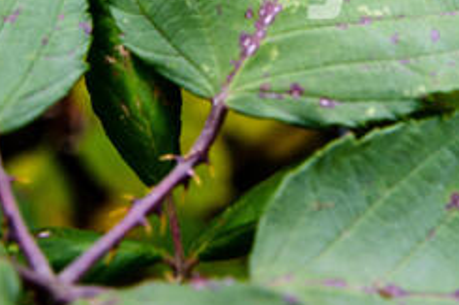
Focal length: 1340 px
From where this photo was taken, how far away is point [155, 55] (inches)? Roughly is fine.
Looks like 8 in.
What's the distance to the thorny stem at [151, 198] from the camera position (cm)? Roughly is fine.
20 cm.
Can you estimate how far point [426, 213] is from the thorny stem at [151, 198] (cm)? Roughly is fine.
Close to 4 cm.
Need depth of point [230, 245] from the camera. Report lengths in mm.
Maybe 211 mm.
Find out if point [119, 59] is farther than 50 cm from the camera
no
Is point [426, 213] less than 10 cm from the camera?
no
